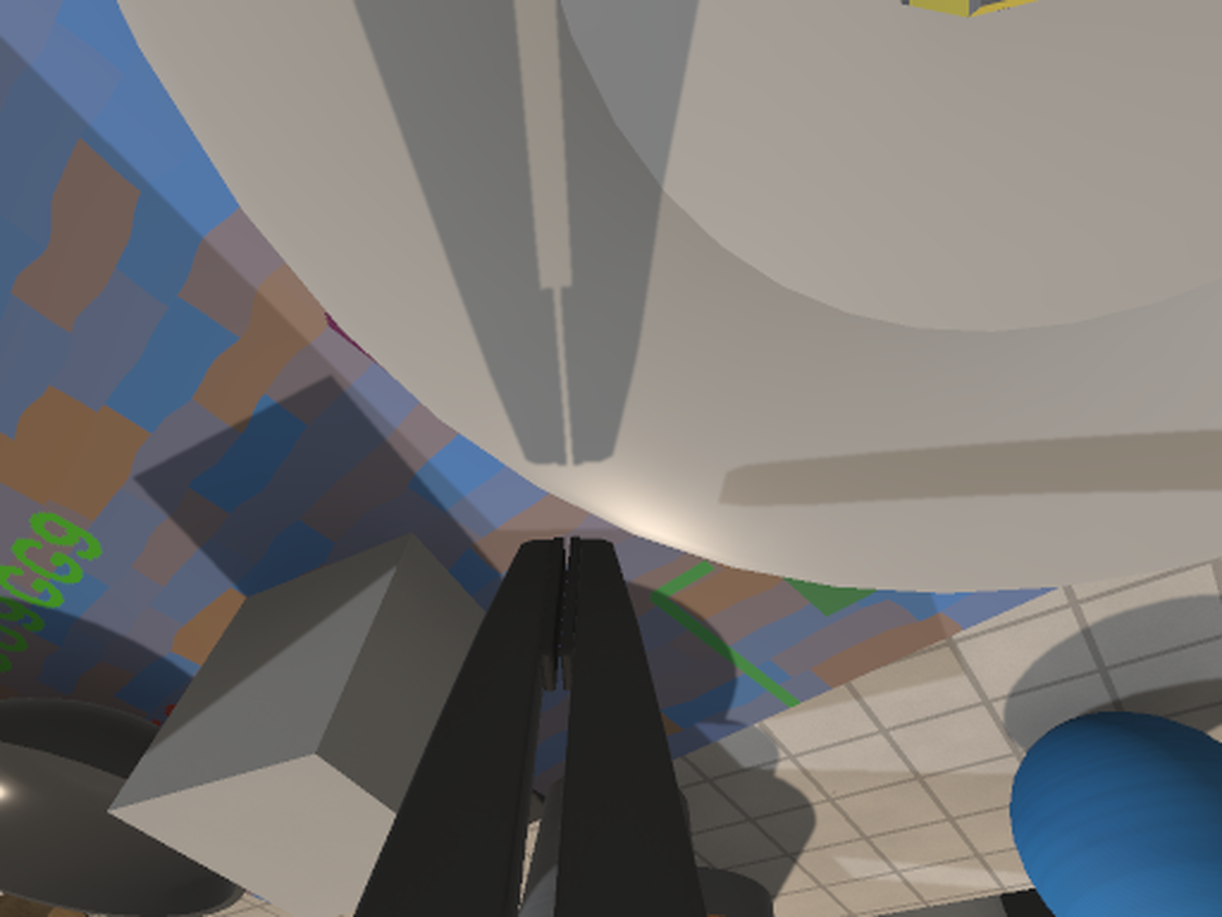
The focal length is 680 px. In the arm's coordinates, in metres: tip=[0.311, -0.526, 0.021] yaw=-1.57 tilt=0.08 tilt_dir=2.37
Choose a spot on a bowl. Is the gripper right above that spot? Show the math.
Bowl: at (75, 825)
Going straight down, the gripper lands at: (577, 500)
Error right in the image ≈ -0.183 m
Error up in the image ≈ -0.153 m
Image right, in the arm's axes = (cos(yaw), sin(yaw)) = (cos(-1.57), sin(-1.57)) = (0.001, -1.000)
Image up, in the arm's axes = (-sin(yaw), cos(yaw)) = (1.000, 0.001)
Move = error right · image right + error up · image up = -0.183 · (0.001, -1.000) + (-0.153) · (1.000, 0.001) = (-0.153, 0.183) m
Target = tip + move = (0.311, -0.526) + (-0.153, 0.183) = (0.158, -0.343) m
Distance to move = √((-0.153)² + 0.183²) = 0.239 m
Lined up (within 0.02 m)? 0.239 ≥ 0.02, so no
